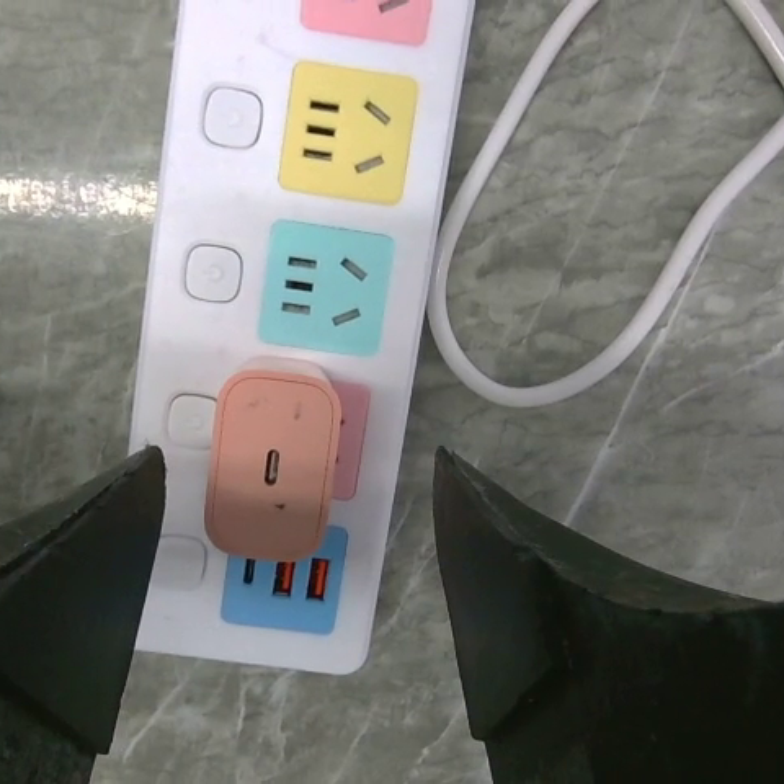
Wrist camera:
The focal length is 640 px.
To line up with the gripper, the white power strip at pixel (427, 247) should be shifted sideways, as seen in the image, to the left.
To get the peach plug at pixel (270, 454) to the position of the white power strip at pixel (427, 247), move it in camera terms 4.0cm to the right, 5.3cm up and 3.5cm forward.
